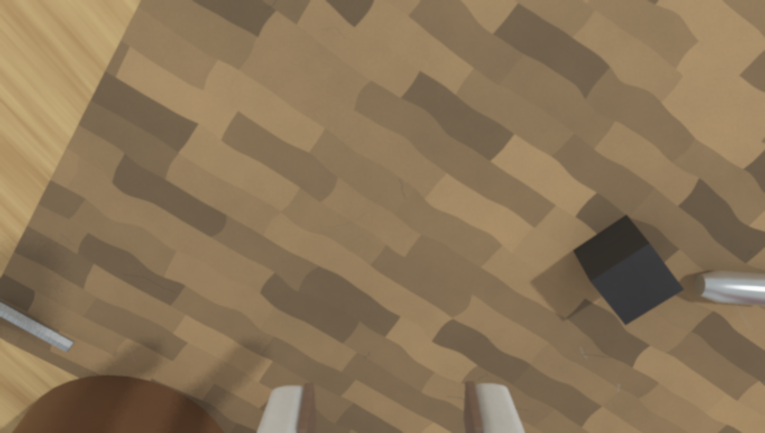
(1) Going 5.5 centimetres along the direction the fingers point: short of the cube still?
Solution: Yep
(2) The surface at x=479, y=18 or the driver bit: which one is nearer the fingertips?
Solution: surface at x=479, y=18
(3) How far must I translate sideways so my jaws align with the cube, in centimeters?
Solution: right by 8.5
(4) I want to point straight at the surface at x=316, y=46. In my camera view, up or down?
Solution: up
(5) Does the surface at x=209, y=43 sit on the left-hand side of the gripper in this picture?
Solution: Yep
(6) How far past the fingertips, in the pointing direction, is the surface at x=316, y=46, in centimeters? Leave out the unit.
Solution: 11.1
(7) How far above or below the gripper's pointing line is the surface at x=209, y=43 in the wrist camera image, in centimeters?
Solution: up by 5.8
(8) My fingers vs the surface at x=316, y=46: how far apart, left to right, in centimeters?
Solution: left by 2.4
